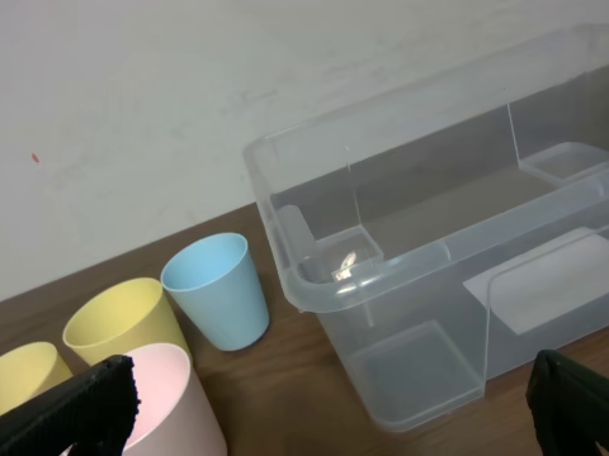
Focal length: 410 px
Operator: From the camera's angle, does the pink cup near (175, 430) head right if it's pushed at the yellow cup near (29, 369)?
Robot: no
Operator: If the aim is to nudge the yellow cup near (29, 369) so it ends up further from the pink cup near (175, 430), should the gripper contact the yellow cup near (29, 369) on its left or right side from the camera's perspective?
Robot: right
